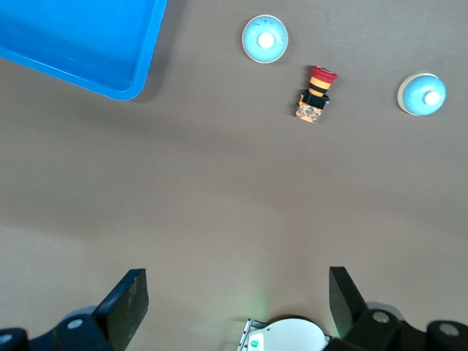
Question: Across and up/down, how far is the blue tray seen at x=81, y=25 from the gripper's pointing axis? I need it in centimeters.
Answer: left 23.1, then up 21.5

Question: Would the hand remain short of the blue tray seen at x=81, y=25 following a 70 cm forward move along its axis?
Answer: no

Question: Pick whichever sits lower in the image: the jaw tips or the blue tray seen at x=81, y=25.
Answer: the jaw tips

